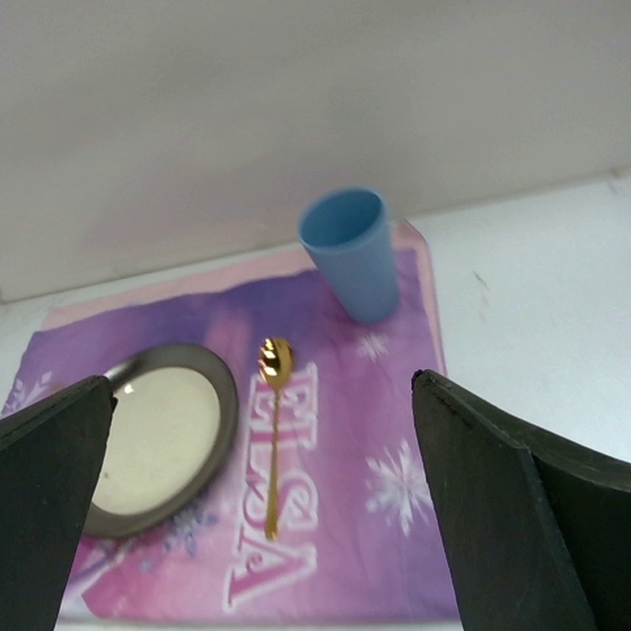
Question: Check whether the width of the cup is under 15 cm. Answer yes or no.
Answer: Yes

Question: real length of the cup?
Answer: Somewhere around 13.5 cm.

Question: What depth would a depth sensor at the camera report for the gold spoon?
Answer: About 55.0 cm.

